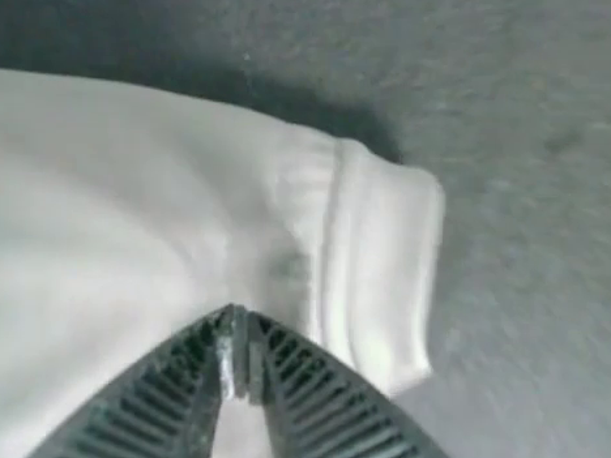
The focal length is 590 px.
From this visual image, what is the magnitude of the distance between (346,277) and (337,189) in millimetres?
24

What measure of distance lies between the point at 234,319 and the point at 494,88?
0.100 m

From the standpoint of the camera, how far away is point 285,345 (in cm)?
11.7

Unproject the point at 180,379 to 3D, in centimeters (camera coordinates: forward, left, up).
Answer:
(10.6, 2.3, -2.7)

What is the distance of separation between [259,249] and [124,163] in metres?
0.041

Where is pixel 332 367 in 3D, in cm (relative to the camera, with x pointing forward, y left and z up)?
(10.9, -0.5, -2.6)

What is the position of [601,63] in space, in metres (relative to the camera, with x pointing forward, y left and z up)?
(0.170, -0.083, 0.047)

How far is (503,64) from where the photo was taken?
0.549 feet

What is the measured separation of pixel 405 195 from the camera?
0.162 metres

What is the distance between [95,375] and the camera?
0.525 feet

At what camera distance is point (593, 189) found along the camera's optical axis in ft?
0.581

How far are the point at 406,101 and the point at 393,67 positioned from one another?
0.010m

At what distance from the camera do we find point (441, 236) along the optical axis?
176 millimetres

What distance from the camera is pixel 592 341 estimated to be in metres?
0.187

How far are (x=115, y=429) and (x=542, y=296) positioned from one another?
138 mm

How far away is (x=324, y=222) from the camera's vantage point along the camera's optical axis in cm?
15.5

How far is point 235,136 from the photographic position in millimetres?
151

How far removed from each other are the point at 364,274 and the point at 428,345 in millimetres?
39
